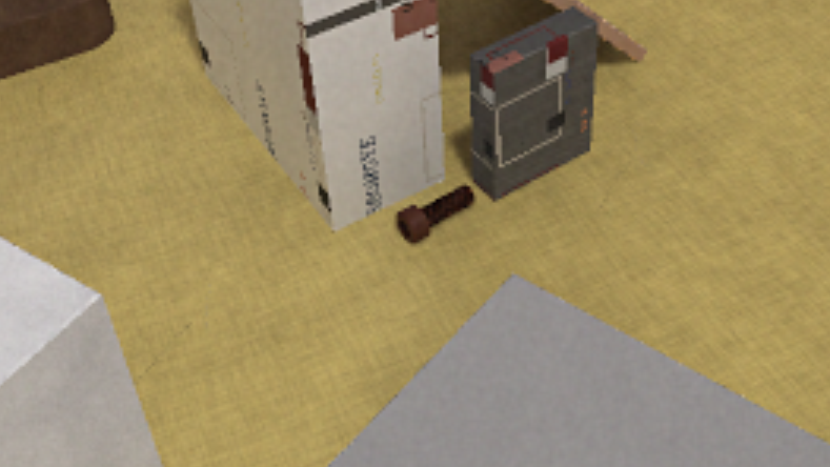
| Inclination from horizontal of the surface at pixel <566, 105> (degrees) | 90 deg |
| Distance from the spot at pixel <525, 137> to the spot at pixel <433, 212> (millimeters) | 42 mm |
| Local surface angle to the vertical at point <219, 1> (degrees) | 0 deg |
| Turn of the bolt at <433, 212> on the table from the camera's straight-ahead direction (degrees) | 57 deg |
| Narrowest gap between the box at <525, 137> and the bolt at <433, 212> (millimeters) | 8 mm |
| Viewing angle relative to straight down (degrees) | 44 deg |
